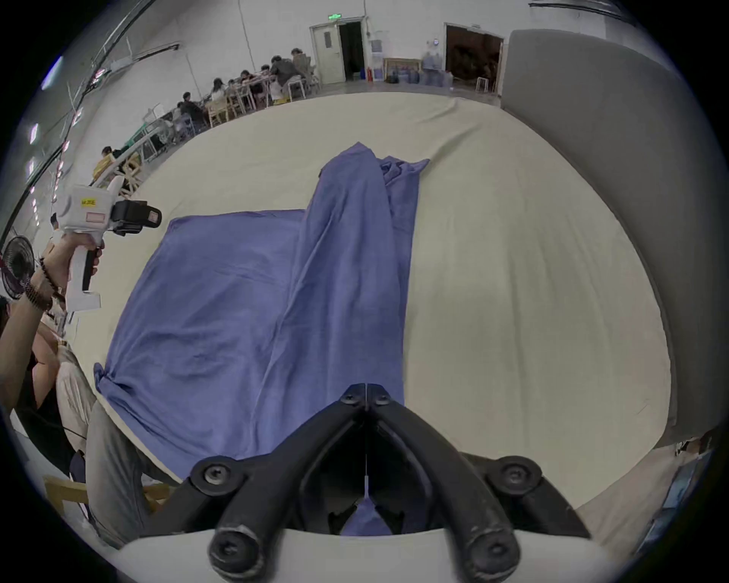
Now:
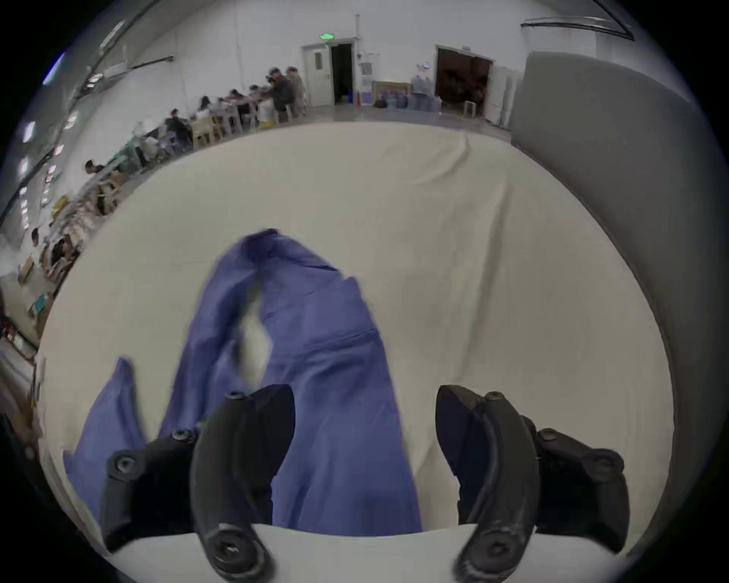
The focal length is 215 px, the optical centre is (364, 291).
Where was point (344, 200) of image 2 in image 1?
[360, 129]
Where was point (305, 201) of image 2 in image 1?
[336, 131]
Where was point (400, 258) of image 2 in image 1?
[391, 146]
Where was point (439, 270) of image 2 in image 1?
[412, 149]
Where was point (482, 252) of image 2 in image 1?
[440, 146]
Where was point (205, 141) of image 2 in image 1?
[221, 121]
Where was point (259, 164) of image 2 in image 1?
[297, 119]
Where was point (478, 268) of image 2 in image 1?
[436, 150]
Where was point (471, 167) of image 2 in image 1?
[450, 116]
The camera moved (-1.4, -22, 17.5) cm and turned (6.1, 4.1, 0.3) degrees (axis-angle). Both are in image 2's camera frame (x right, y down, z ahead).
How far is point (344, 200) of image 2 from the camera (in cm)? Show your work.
Match in image 1: (360, 129)
Lens distortion: too large to triangulate
Depth ≈ 31.2 cm
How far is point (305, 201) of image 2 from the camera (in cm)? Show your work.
Match in image 1: (336, 131)
Lens distortion: too large to triangulate
Depth ≈ 31.6 cm
